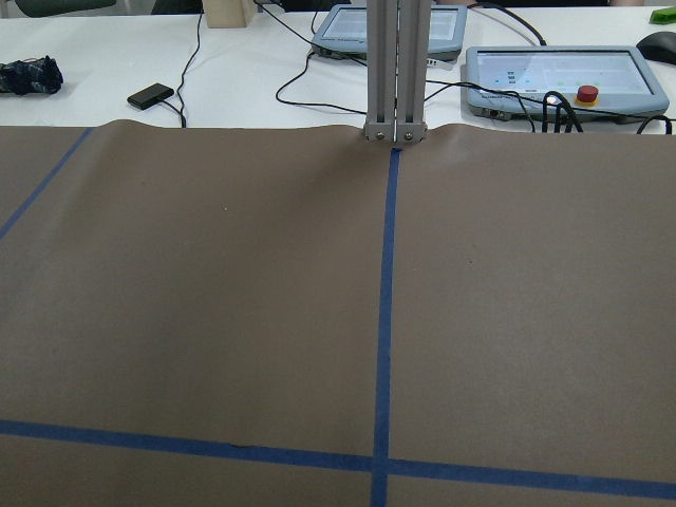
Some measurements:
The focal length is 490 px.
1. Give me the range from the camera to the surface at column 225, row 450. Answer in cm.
Approximately 33.1 centimeters.
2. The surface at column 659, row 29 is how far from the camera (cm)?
Approximately 99.0 centimeters.
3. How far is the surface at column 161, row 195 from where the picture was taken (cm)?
Approximately 53.2 centimeters.
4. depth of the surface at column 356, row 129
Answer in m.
Approximately 0.594 meters.
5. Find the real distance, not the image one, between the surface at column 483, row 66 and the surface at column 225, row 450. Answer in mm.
Approximately 778 millimeters.
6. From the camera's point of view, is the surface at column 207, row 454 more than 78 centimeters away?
No.
